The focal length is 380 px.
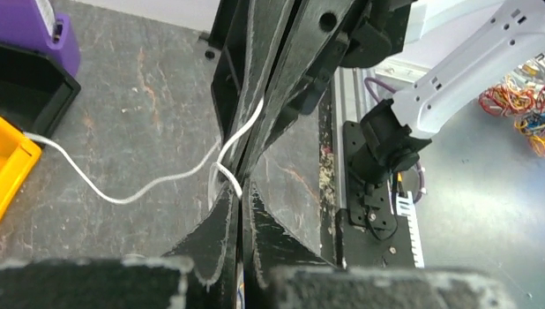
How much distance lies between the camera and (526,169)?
2.503ft

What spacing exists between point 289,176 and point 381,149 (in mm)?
147

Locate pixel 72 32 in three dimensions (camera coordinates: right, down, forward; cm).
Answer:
(-32.2, -19.7, 58.2)

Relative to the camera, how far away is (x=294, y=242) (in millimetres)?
92

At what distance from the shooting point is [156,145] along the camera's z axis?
1.859ft

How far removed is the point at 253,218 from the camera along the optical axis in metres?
0.105

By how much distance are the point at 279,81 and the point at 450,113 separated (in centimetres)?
39.7

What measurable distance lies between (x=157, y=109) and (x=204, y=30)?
0.272 meters

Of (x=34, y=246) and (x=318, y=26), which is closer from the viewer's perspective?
(x=318, y=26)

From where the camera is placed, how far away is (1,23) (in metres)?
0.487

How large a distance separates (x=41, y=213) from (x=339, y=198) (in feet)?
1.393

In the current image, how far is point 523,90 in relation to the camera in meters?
0.803

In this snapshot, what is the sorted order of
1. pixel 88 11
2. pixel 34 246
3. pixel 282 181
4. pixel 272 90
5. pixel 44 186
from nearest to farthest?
1. pixel 272 90
2. pixel 34 246
3. pixel 44 186
4. pixel 282 181
5. pixel 88 11

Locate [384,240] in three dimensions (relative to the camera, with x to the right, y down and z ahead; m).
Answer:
(0.167, 0.128, 0.585)

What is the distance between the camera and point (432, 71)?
0.486 meters

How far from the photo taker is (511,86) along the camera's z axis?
80.9 cm

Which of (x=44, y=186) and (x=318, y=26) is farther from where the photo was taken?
(x=44, y=186)

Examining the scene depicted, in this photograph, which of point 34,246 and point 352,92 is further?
point 352,92

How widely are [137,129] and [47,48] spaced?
6.83 inches

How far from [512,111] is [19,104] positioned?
91.2 cm

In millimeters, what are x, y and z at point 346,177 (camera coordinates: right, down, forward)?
(117, 37, 623)

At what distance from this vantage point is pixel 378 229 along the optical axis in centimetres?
58.8

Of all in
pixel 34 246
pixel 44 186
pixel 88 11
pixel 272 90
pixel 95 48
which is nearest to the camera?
pixel 272 90
